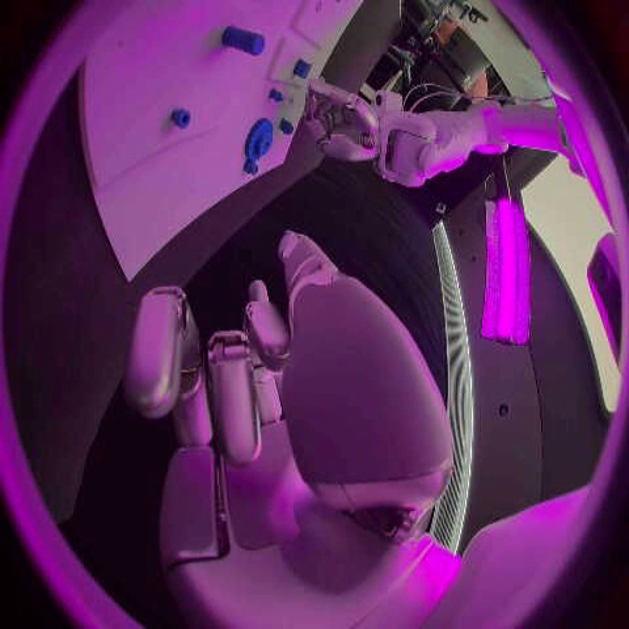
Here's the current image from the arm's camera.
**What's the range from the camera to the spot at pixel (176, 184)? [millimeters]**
I'd say 145 mm.

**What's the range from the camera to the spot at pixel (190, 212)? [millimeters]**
I'd say 199 mm.

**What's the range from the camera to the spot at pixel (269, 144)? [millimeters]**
I'd say 237 mm.

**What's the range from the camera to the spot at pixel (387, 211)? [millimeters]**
I'd say 1671 mm.

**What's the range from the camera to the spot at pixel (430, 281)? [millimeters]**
I'd say 1629 mm.

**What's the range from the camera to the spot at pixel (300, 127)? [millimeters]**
I'd say 330 mm.

